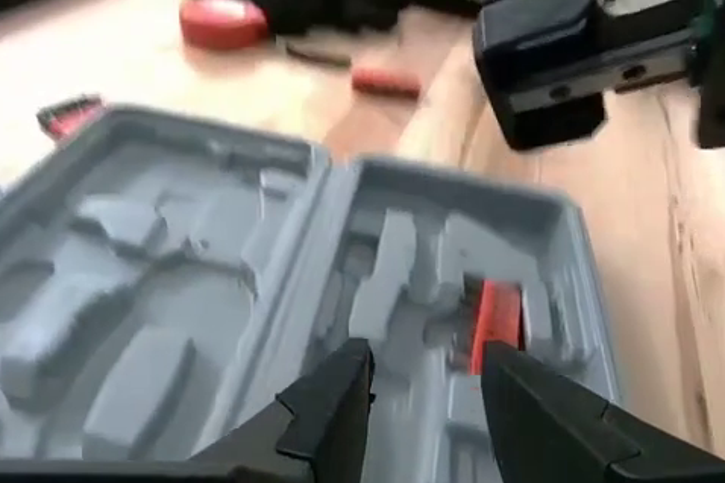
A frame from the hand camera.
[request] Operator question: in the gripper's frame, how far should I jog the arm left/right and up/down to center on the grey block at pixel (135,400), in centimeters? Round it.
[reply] 10 centimeters left / 4 centimeters down.
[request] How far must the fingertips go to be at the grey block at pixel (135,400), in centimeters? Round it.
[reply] 12 centimeters.
